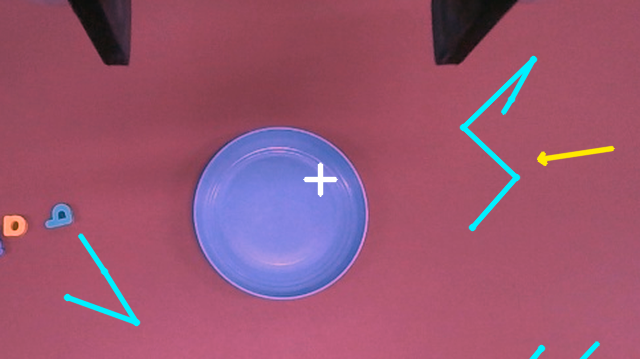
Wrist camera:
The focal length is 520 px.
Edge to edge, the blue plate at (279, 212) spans eight inches.
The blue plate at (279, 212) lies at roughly twenty-four inches from the camera.
